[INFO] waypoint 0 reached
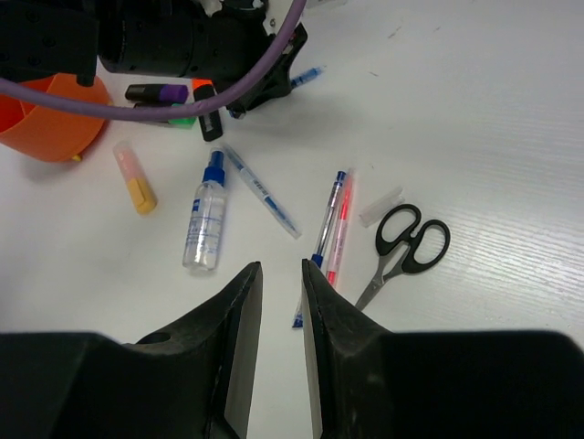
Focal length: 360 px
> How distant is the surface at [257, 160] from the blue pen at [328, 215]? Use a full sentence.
The distance separating the blue pen at [328, 215] and the surface at [257, 160] is roughly 10.9cm.
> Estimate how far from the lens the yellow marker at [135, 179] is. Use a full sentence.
Seen from the camera, the yellow marker at [135, 179] lies at a depth of 42.6cm.
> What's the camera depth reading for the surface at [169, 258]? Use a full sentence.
The distance from the camera to the surface at [169, 258] comes out to 38.8cm.
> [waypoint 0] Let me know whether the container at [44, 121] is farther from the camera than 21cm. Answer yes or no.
yes
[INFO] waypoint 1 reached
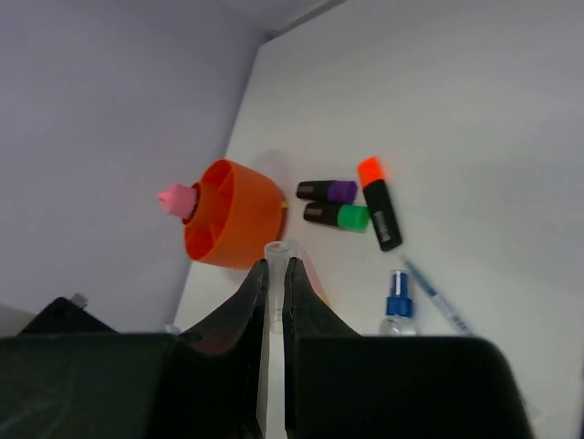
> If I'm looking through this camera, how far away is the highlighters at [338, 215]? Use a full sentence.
The image puts the highlighters at [338, 215] at a depth of 40.1cm.
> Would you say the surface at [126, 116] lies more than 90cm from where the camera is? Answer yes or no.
no
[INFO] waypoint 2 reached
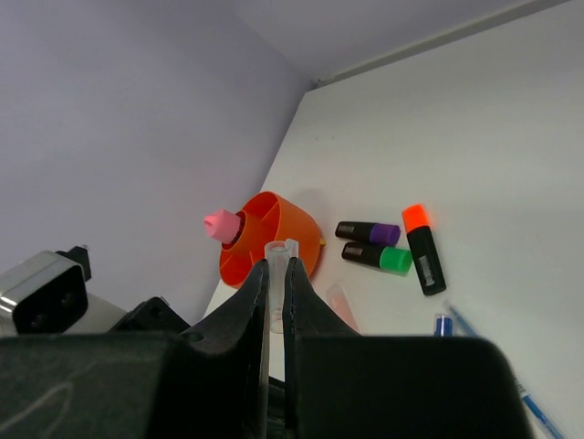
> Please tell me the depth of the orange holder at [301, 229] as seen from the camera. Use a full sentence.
The orange holder at [301, 229] sits 48.8cm from the camera.
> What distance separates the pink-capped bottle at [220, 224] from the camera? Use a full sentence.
The z-distance from the camera to the pink-capped bottle at [220, 224] is 47.1cm.
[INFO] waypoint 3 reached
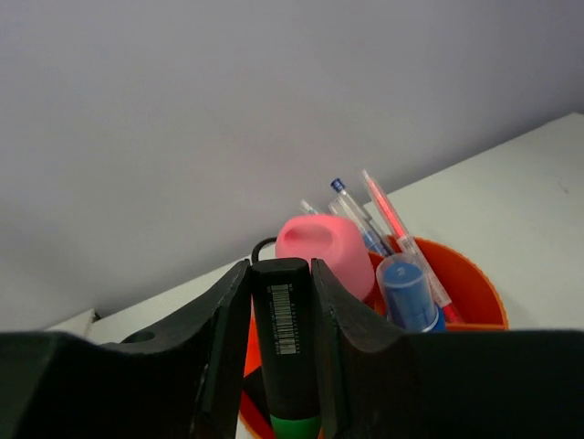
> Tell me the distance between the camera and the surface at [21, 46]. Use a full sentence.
The estimated depth of the surface at [21, 46] from the camera is 34.1cm.
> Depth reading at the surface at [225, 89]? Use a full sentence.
The surface at [225, 89] is at a depth of 39.1cm.
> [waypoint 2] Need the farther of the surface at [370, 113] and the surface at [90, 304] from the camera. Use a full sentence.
Of the two, the surface at [370, 113] and the surface at [90, 304], the farther is the surface at [370, 113].
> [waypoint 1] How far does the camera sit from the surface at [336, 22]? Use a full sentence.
From where the picture was taken, the surface at [336, 22] is about 54.7cm away.
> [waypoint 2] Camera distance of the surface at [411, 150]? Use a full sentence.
From where the picture was taken, the surface at [411, 150] is about 47.4cm away.
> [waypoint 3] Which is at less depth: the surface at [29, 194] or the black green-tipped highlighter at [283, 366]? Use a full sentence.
Comparing the surface at [29, 194] and the black green-tipped highlighter at [283, 366], the smaller distance from the camera belongs to the black green-tipped highlighter at [283, 366].
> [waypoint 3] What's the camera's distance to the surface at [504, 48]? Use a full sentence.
From the look of it, the surface at [504, 48] is 42.7cm from the camera.
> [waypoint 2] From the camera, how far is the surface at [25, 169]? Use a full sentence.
From where the picture was taken, the surface at [25, 169] is about 56.8cm away.
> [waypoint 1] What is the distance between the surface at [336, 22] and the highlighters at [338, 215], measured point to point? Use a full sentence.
Taking depth into account, the surface at [336, 22] and the highlighters at [338, 215] are 33.2cm apart.
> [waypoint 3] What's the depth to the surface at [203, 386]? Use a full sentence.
Along the camera's viewing axis, the surface at [203, 386] is 7.3cm out.
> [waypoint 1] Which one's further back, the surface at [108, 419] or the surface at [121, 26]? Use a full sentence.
When the surface at [108, 419] and the surface at [121, 26] are compared by camera distance, the farther is the surface at [121, 26].
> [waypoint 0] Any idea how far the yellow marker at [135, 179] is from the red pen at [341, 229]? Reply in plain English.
Straight-line distance, the yellow marker at [135, 179] to the red pen at [341, 229]: 25.8cm.
